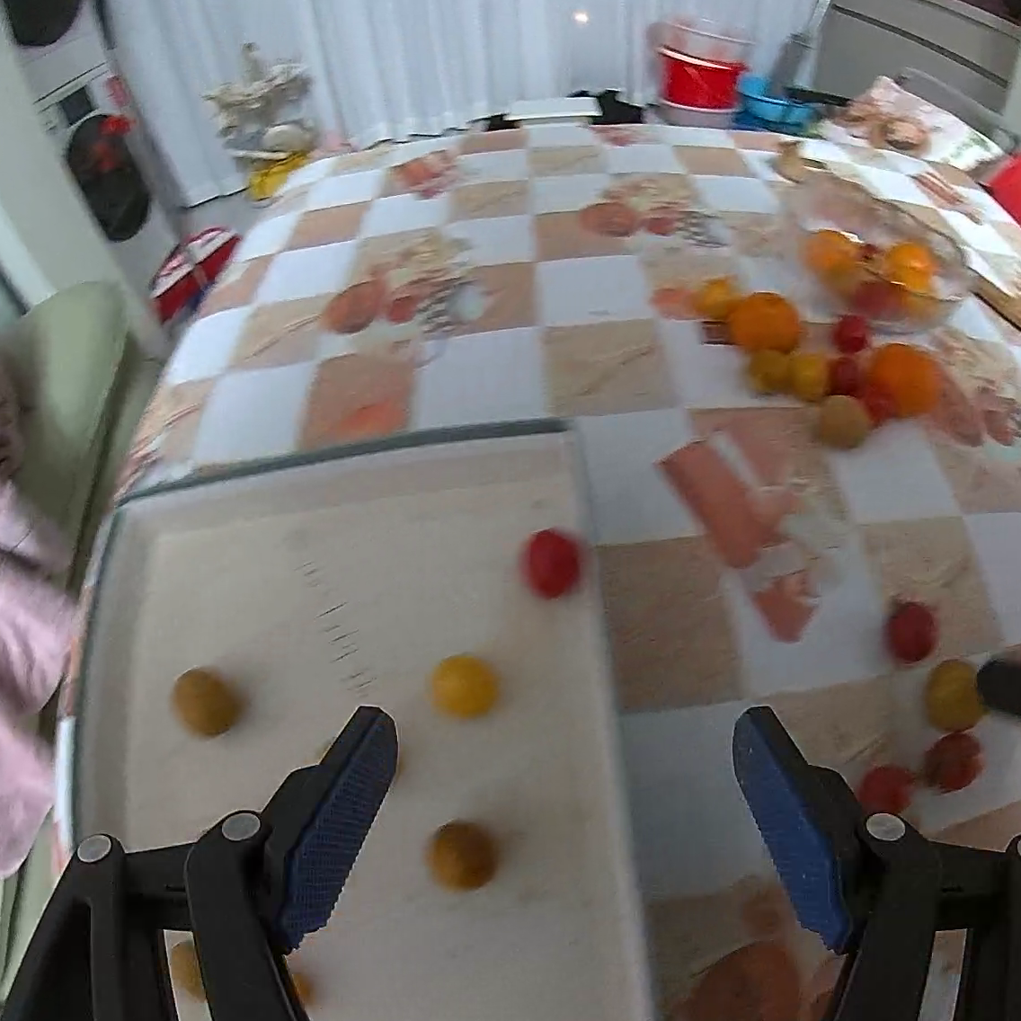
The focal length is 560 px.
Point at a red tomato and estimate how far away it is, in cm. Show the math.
Location: (552, 555)
Edges: (547, 597), (556, 529)
Span in the image = √((556 − 547)² + (597 − 529)²) = 69 px
Real span ≈ 2.3 cm
Depth = focal length × real span ÷ span in the image = 560 × 2.3 ÷ 69 = 18.7 cm
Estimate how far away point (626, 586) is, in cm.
20.6
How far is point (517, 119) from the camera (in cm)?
128.3
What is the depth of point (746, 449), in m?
0.231
